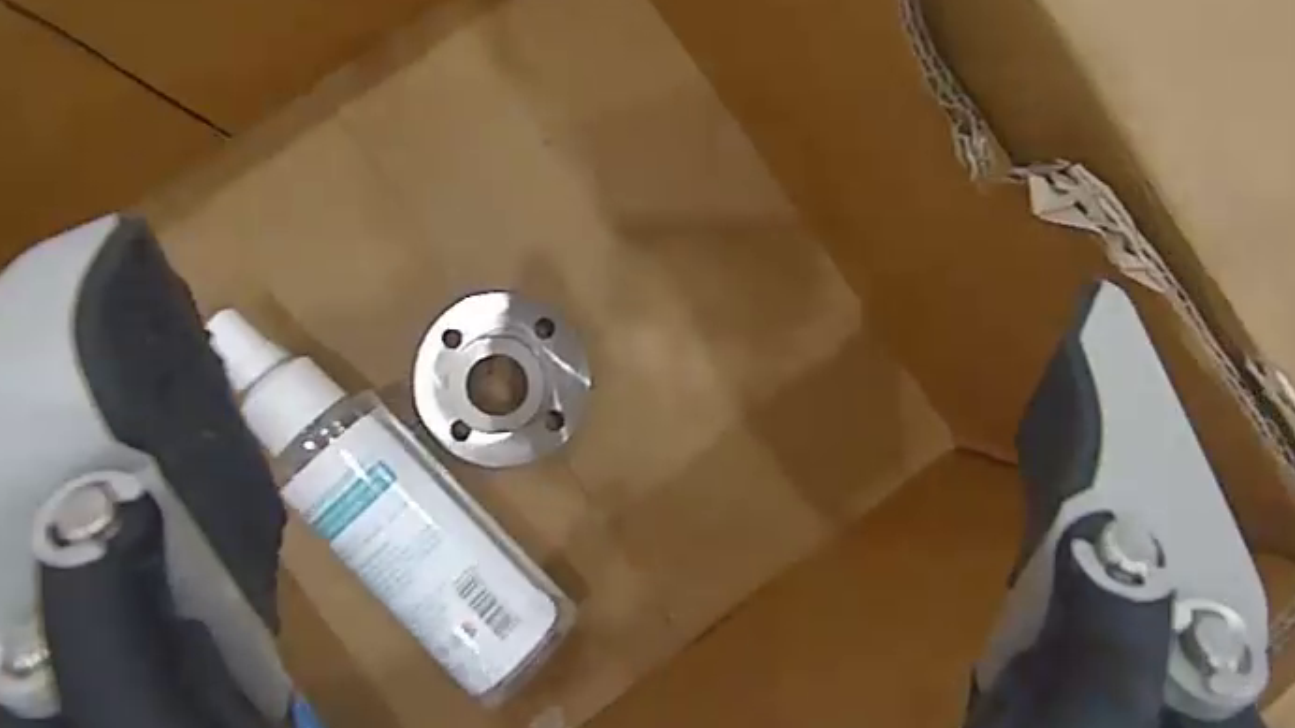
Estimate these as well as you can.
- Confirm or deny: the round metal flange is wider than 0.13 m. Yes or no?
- no
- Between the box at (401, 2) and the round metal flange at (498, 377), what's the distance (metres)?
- roughly 0.122 m
